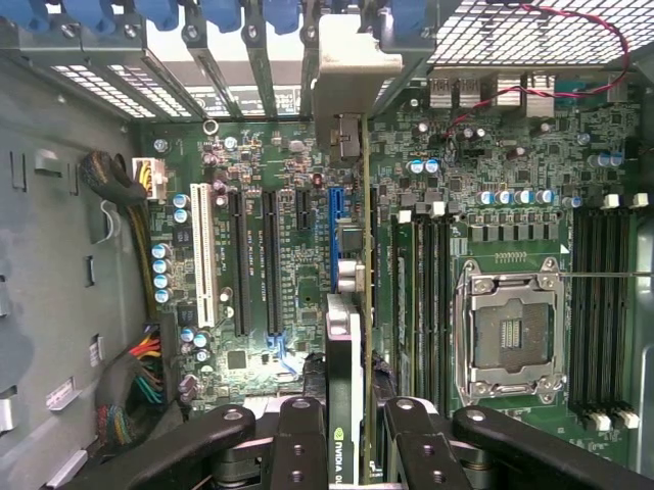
viewer distance to the spot at pixel (388,109):
25.1 cm.
the motherboard seen at (511,154) z distance from camera:
25.5 cm.
range to the spot at pixel (390,242):
25.8 cm.
the spot at pixel (187,194) depth from viewpoint:
24.6 cm.
